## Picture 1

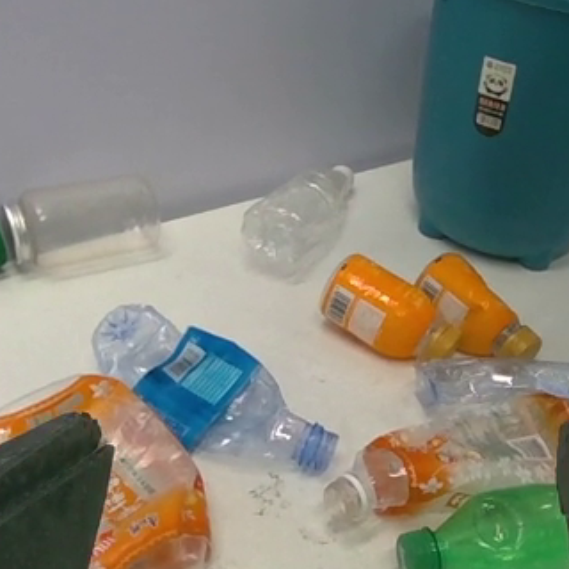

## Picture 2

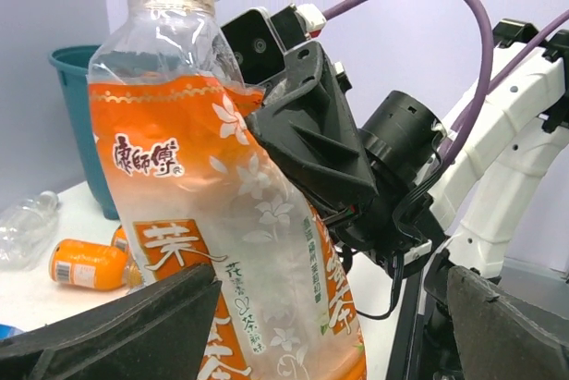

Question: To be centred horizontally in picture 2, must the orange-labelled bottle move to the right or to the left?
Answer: Right.

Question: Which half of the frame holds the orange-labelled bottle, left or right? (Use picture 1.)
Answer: Right.

